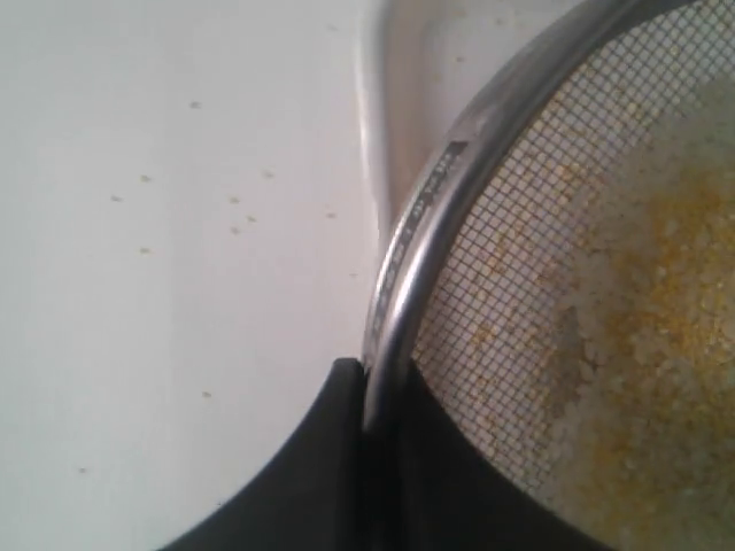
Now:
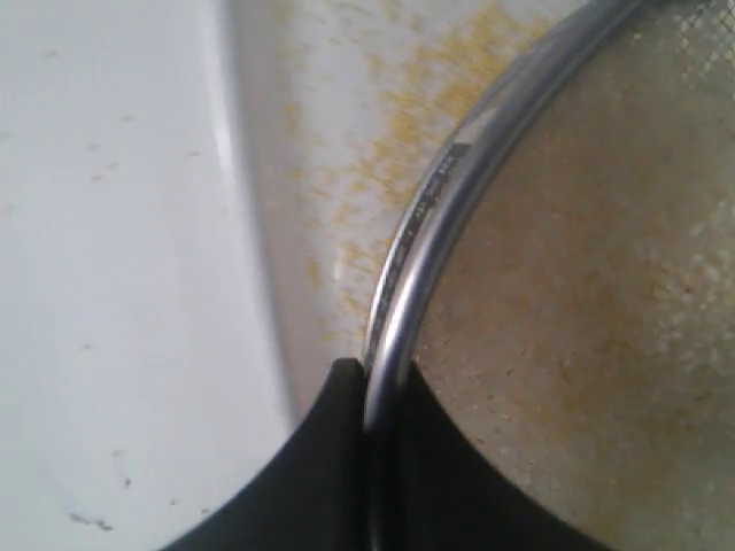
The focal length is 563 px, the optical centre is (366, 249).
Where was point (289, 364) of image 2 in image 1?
hidden
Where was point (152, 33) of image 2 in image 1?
[310, 83]
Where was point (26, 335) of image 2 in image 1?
[147, 376]
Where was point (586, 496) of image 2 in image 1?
out of view
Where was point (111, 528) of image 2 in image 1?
out of view
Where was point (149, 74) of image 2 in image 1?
[302, 123]
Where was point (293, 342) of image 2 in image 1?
hidden
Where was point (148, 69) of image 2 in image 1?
[302, 118]
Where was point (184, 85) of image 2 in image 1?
[335, 138]
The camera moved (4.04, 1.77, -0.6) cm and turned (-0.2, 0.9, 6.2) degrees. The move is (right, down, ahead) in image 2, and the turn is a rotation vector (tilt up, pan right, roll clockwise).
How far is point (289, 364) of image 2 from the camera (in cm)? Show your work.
In image 1: hidden, so can't triangulate
Depth ~ 18.6 cm
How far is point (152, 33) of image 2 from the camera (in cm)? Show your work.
In image 1: (310, 83)
Lens distortion: small
Corrected for the turn = (310, 83) rotated by (0.2, -0.9, -6.2) degrees = (283, 88)
Parallax in x = 283 - 152 = 131 px
Pixels from centre = 283 - 366 = -83 px
Depth = (focal length * move right - pixels from centre * move ahead) / parallax = (563 * 4.04 - (-83) * (-0.6)) / 131 = (2274.52 - 49.8) / 131 = 2224.72 / 131 = 17.0 cm
